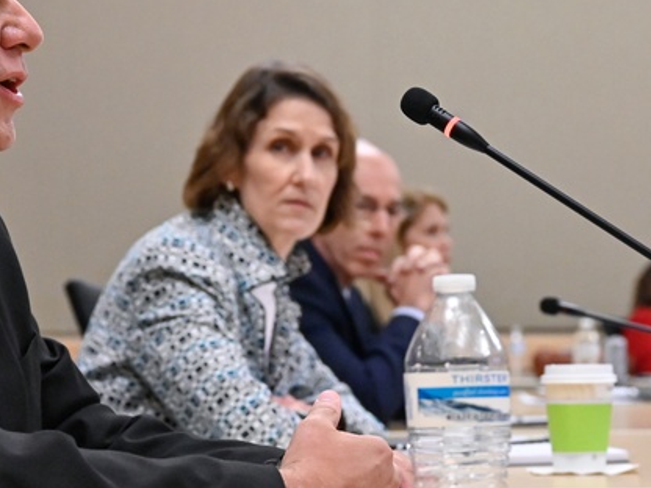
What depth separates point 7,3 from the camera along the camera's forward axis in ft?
5.11

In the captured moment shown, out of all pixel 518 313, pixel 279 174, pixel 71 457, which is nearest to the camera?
pixel 71 457

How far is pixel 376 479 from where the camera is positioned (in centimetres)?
129

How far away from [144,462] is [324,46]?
6303 millimetres

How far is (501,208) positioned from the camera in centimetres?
730

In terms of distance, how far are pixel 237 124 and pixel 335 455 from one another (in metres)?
1.51

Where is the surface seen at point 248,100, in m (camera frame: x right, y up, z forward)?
(-0.14, 0.26, 2.77)

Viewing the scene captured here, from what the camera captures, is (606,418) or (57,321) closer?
(606,418)

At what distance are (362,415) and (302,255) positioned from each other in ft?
0.99

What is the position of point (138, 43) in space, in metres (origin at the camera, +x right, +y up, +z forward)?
(-0.90, 0.97, 7.41)

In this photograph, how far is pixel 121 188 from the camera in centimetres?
738

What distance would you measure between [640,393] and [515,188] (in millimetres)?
2649

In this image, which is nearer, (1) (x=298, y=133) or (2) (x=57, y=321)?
(1) (x=298, y=133)

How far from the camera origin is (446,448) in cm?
117

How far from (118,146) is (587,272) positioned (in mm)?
2326

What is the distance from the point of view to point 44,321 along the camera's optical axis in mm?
7421

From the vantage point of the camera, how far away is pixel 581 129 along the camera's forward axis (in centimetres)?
731

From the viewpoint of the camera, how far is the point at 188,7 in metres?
7.41

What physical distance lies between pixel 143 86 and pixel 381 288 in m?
1.80

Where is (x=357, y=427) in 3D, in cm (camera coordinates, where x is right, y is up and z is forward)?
(6, -32, 264)

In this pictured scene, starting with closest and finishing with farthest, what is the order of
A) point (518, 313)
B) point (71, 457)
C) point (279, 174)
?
point (71, 457) < point (279, 174) < point (518, 313)

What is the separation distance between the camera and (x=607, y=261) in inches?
287

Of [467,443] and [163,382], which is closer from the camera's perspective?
[467,443]
